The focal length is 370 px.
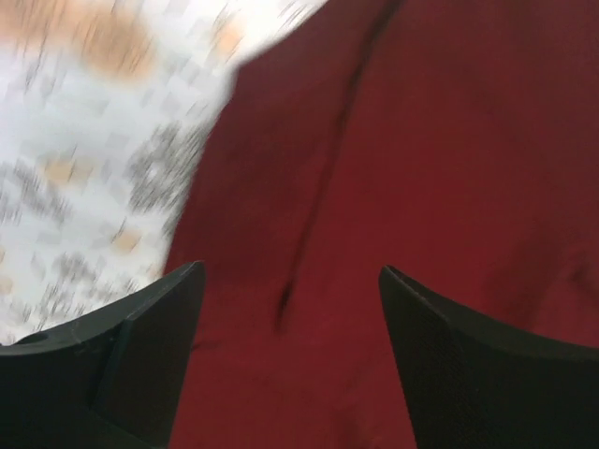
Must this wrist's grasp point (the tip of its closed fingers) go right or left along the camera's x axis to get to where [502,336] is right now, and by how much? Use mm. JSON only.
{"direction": "right", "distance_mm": 45}

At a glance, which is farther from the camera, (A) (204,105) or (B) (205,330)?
(B) (205,330)

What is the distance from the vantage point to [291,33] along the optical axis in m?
0.170

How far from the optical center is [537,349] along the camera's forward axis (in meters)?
0.065

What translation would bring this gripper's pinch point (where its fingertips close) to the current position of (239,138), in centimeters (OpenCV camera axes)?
(-2.6, -6.3, 3.7)

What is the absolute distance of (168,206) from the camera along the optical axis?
0.642 ft

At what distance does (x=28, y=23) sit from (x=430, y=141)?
0.645 feet

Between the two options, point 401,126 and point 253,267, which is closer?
point 401,126

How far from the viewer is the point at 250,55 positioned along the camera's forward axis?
17.2 centimetres

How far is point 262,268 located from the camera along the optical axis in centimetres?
21.8

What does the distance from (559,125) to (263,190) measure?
17.2 cm

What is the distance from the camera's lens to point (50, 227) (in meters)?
0.191

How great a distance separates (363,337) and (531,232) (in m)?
0.126

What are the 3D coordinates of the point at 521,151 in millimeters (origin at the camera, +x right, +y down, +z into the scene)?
(132, -44, 209)

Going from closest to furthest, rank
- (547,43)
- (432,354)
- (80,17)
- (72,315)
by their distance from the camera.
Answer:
(432,354) < (80,17) < (547,43) < (72,315)

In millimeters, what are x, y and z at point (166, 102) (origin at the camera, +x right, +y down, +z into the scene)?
(-60, -60, 175)

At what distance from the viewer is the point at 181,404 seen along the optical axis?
0.816 ft

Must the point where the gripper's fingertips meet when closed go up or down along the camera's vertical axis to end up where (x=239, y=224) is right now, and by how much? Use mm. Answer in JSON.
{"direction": "up", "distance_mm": 20}

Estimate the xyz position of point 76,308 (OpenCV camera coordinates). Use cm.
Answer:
(-12.6, 4.7, 21.2)

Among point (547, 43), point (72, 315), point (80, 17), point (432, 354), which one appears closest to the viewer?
point (432, 354)

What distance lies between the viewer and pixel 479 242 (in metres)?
0.228

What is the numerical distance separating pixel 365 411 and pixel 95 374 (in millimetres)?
255

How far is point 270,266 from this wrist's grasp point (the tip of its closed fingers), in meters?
0.070

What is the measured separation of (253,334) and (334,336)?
0.054 meters

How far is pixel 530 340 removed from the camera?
0.073 meters

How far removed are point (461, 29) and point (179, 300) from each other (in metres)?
0.182

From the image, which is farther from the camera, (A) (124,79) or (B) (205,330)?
(B) (205,330)
